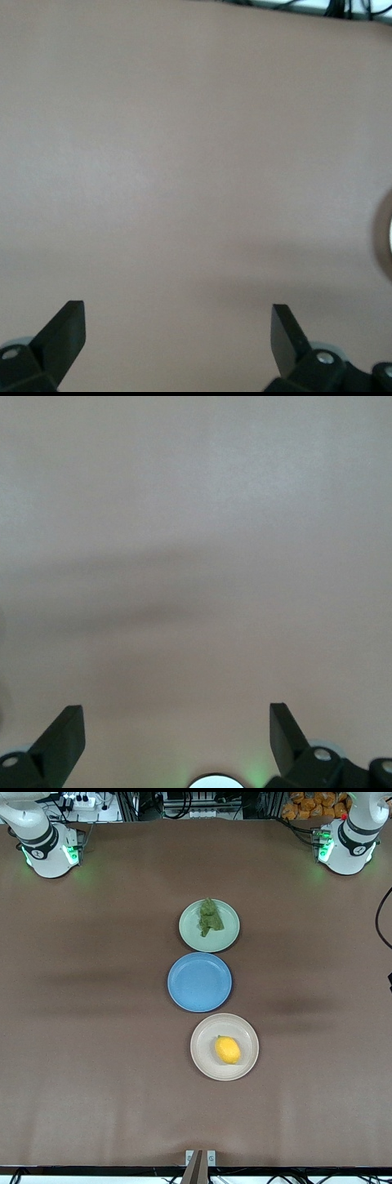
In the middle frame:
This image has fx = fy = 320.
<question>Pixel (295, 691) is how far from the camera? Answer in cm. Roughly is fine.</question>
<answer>Looks like 64cm.</answer>
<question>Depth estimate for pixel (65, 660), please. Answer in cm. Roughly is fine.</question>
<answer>Pixel (65, 660) sits about 65cm away.</answer>
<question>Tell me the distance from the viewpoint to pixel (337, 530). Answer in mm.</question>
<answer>Pixel (337, 530) sits about 564mm away.</answer>
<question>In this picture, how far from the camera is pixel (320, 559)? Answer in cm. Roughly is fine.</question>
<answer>The camera is 58cm from pixel (320, 559).</answer>
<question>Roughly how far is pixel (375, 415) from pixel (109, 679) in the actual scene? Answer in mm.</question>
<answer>Somewhere around 687mm.</answer>
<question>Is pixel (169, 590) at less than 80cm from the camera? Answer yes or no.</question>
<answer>yes</answer>
